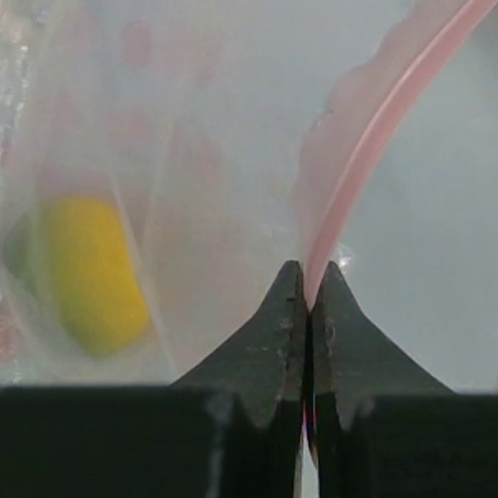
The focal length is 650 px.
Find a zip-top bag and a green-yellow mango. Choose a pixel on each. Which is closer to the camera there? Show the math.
Zip-top bag: pixel (213, 46), depth ≈ 38.0 cm
Green-yellow mango: pixel (89, 267), depth ≈ 32.5 cm
Depths: 32.5 < 38.0
Closer: green-yellow mango
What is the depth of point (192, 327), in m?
0.327
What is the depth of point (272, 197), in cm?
36.5
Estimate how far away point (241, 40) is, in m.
0.384
